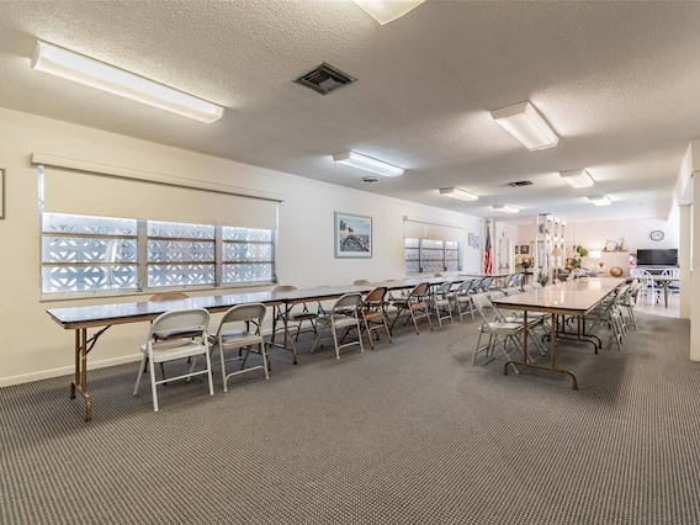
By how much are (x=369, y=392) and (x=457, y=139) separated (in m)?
3.08

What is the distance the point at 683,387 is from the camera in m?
3.52

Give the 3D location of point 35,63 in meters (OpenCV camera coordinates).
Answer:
(-2.22, -1.40, 2.48)

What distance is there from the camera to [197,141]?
4.42 meters

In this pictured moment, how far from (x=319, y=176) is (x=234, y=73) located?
3.58 meters

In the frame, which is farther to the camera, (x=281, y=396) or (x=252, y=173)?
(x=252, y=173)

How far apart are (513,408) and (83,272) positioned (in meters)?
4.66

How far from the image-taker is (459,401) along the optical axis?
10.4 ft

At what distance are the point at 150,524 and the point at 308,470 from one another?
2.71ft

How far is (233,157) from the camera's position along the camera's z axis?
16.8 ft

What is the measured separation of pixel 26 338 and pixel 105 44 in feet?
10.0

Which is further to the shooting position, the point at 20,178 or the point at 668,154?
the point at 668,154

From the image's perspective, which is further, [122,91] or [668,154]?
[668,154]

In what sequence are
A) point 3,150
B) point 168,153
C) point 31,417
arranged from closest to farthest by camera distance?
point 31,417 < point 3,150 < point 168,153

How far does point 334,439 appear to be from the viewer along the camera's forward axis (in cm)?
249

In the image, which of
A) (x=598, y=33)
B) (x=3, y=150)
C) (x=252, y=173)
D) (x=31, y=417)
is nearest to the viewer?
(x=598, y=33)

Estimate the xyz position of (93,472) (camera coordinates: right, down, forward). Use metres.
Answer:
(-1.52, 1.24, 2.09)

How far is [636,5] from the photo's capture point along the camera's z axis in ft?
6.81

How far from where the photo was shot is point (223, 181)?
5.22m

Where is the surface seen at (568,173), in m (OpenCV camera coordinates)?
(3.51, -1.44, 5.89)

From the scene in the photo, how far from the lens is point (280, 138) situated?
434 cm

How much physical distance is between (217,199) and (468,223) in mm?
8955

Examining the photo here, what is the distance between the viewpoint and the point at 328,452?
2.32 m
